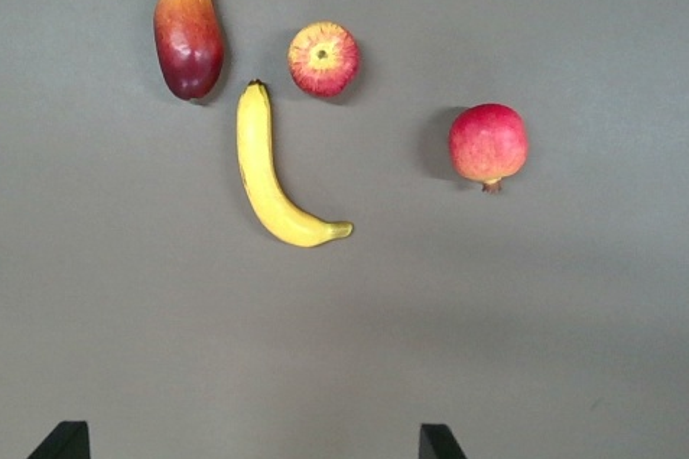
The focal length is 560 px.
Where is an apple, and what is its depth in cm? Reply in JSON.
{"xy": [324, 55], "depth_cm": 53.2}
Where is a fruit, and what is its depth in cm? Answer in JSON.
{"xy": [187, 26], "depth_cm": 54.3}
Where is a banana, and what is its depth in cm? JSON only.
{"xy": [295, 227], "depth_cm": 59.5}
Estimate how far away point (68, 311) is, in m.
0.664
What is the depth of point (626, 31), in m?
0.570
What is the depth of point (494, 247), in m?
0.621
